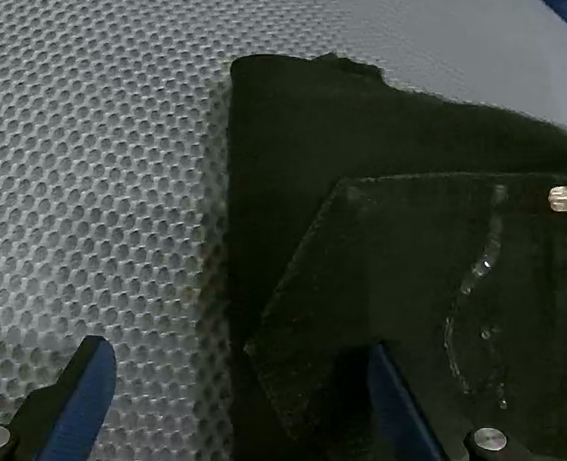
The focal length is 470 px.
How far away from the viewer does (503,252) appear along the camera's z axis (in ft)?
0.41

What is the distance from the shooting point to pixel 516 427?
0.11 metres

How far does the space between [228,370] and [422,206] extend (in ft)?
0.24

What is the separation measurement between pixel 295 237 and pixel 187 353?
45 mm

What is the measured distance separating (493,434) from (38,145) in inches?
5.50

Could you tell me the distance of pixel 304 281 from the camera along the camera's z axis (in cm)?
11.9

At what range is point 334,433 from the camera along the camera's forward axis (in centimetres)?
10.6

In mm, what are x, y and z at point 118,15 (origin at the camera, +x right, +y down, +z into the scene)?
(-62, -83, 157)

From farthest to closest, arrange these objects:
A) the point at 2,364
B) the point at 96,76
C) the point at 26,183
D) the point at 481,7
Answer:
1. the point at 481,7
2. the point at 96,76
3. the point at 26,183
4. the point at 2,364

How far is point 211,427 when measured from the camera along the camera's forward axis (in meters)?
0.12

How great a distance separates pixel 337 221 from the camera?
124 millimetres

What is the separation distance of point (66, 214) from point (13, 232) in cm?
1.7

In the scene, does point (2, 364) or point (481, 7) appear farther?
point (481, 7)

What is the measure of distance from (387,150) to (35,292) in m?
0.11

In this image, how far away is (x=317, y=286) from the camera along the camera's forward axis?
0.388 ft

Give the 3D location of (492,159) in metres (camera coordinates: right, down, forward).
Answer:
(0.066, -0.022, 0.135)

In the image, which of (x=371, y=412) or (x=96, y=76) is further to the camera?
(x=96, y=76)

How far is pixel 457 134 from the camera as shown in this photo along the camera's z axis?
13.8 cm

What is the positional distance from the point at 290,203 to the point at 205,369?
0.174 feet

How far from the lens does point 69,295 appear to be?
0.387 ft

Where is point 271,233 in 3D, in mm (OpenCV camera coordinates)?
(-3, 1, 125)

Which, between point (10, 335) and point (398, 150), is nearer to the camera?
point (10, 335)

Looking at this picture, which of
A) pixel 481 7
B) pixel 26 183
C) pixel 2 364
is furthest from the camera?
pixel 481 7
